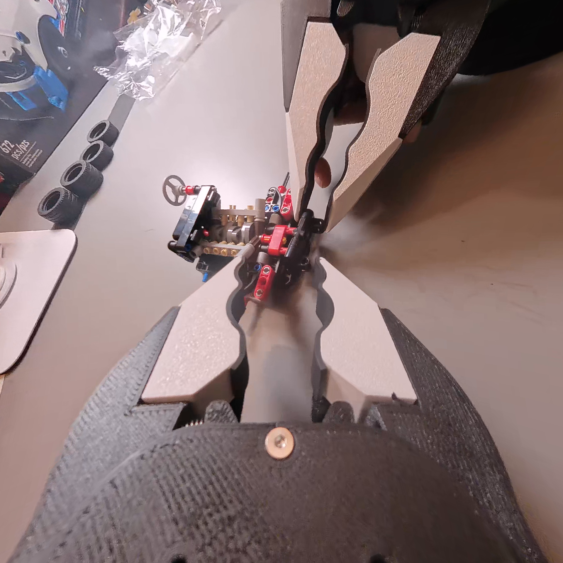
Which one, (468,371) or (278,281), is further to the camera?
(278,281)

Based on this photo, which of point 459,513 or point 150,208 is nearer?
point 459,513

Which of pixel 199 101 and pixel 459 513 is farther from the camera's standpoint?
pixel 199 101

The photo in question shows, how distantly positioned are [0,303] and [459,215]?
461 mm

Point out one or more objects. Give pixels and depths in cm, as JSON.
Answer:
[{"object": "set box", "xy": [30, 76], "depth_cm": 34.9}, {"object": "opened plastic bag", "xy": [158, 39], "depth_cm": 37.0}]

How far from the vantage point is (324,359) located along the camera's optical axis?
0.240 ft

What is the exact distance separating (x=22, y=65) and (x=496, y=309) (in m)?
0.628

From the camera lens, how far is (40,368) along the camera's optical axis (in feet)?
0.737

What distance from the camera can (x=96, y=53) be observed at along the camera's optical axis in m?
0.407

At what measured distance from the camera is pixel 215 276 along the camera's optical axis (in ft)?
0.367

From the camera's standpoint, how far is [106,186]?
305mm

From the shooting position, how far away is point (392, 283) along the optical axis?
0.157 meters

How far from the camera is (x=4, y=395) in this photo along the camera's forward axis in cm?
22.6

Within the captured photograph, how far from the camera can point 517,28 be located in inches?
6.87

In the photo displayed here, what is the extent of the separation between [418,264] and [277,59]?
308 millimetres

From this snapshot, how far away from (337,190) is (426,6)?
0.085m

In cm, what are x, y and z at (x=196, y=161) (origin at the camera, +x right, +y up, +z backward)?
(-9.6, 13.6, -26.8)

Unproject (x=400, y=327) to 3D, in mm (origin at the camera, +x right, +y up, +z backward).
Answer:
(43, -17, -85)
